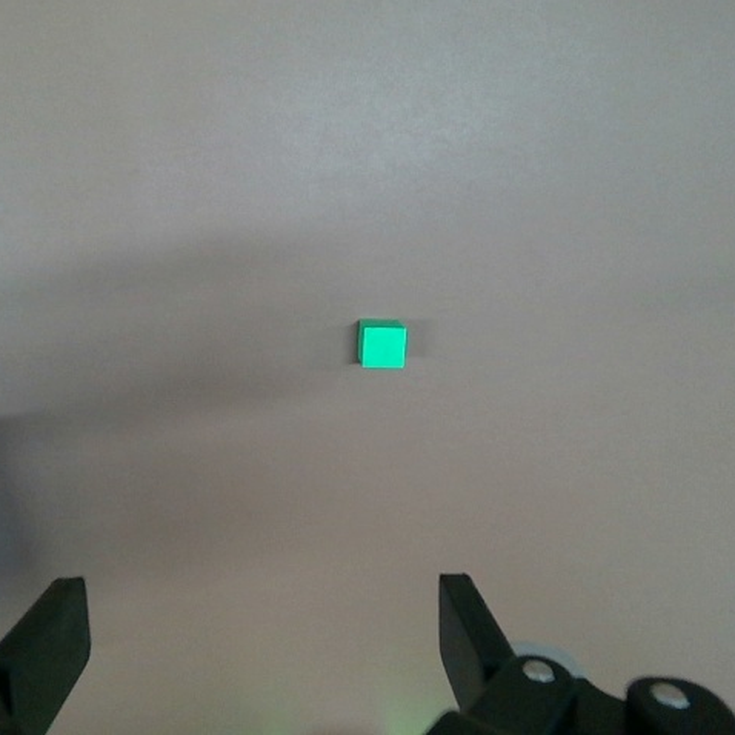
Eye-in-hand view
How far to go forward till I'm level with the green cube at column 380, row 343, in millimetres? ~338 mm
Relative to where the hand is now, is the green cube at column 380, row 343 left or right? Right
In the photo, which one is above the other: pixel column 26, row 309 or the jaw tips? Pixel column 26, row 309
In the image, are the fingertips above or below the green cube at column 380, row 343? Below
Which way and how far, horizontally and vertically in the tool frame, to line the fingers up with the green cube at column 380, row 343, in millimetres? Right: 78 mm, up: 41 mm
